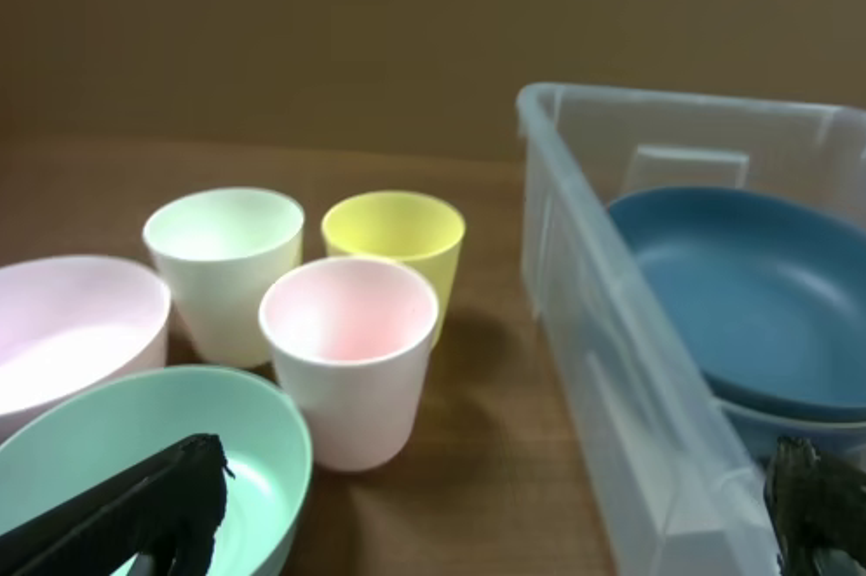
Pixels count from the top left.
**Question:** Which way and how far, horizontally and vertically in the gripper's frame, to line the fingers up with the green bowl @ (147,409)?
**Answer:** left: 15.8 cm, then down: 9.8 cm

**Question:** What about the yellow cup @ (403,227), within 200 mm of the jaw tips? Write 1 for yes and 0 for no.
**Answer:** 0

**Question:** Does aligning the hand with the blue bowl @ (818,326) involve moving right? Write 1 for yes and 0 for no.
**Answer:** 1

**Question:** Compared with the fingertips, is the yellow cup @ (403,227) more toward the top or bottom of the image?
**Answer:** top

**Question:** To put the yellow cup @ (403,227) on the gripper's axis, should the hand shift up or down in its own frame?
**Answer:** down

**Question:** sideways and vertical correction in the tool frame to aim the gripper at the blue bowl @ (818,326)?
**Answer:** right: 20.3 cm, then down: 12.1 cm

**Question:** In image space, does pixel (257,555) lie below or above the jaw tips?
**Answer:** below

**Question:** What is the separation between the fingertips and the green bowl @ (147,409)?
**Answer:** 22.5 cm

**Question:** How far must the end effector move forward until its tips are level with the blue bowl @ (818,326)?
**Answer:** 23.4 cm

